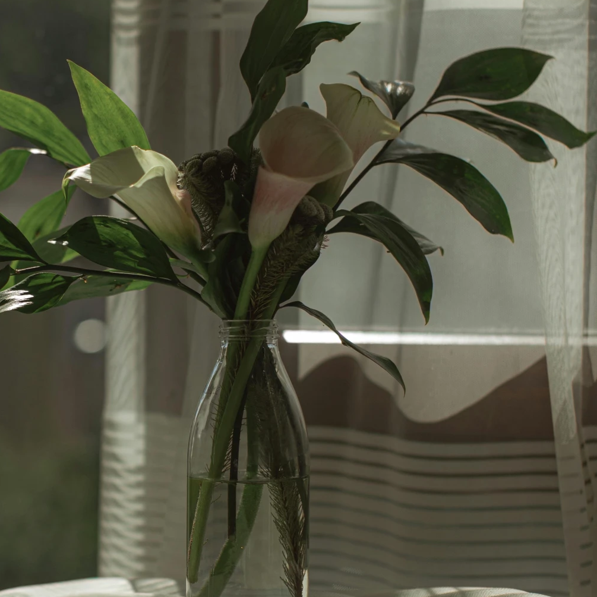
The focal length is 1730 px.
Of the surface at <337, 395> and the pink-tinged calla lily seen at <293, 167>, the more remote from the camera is the surface at <337, 395>.
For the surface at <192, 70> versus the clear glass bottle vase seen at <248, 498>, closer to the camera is the clear glass bottle vase seen at <248, 498>.
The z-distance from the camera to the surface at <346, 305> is 1.40 meters.
